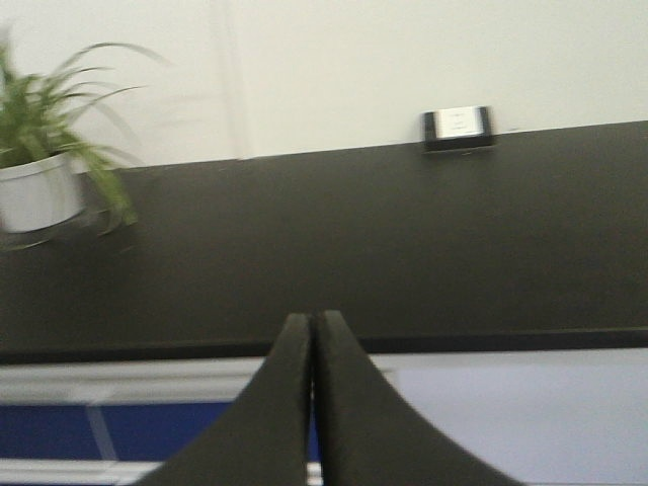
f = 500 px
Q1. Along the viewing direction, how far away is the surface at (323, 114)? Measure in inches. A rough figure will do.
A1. 45

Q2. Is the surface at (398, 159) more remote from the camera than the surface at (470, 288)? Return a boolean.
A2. true

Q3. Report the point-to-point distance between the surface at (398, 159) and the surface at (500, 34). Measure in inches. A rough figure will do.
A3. 13

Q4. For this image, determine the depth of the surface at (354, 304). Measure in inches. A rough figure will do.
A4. 22

